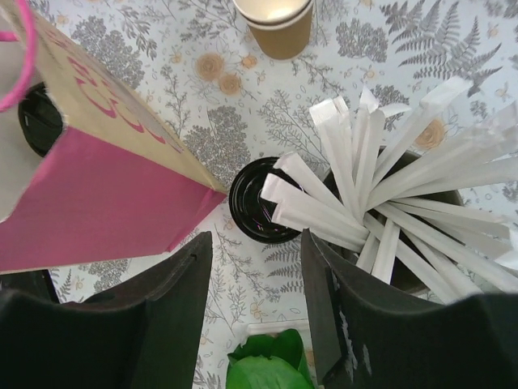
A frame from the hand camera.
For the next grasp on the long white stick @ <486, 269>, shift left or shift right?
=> Right.
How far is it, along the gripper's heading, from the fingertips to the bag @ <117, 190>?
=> 57 mm.
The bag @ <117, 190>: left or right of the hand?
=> Left.
